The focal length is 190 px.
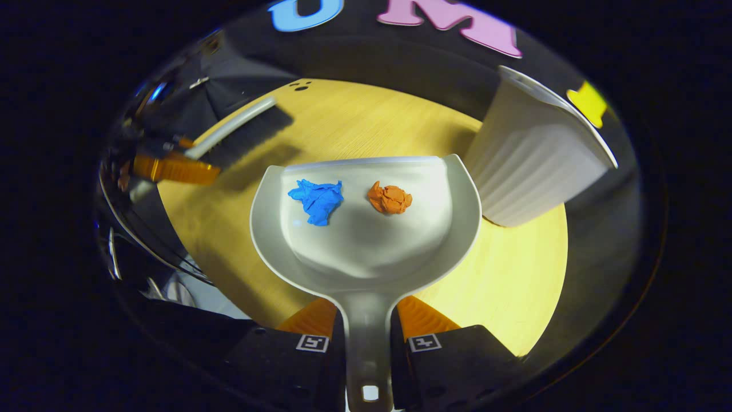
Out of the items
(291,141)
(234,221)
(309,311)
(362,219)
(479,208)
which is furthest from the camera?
(291,141)

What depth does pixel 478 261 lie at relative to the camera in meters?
0.229

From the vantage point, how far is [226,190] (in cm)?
28.5

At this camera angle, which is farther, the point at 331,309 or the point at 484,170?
the point at 484,170

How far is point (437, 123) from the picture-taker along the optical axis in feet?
1.329

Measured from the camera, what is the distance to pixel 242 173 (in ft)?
1.003

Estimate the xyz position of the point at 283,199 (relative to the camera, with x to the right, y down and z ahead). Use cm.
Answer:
(-9.1, -1.3, 18.7)

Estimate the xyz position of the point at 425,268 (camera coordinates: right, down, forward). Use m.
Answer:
(0.050, 0.055, 0.141)

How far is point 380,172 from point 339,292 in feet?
0.437

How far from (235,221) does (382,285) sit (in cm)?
26.9

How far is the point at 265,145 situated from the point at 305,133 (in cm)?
9.9

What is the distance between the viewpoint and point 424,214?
0.570 ft

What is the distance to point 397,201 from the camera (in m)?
0.175

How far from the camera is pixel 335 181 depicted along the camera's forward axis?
0.620 feet

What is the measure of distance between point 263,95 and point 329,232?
0.723 meters

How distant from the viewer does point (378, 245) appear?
0.168 m

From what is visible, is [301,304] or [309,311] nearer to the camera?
[309,311]
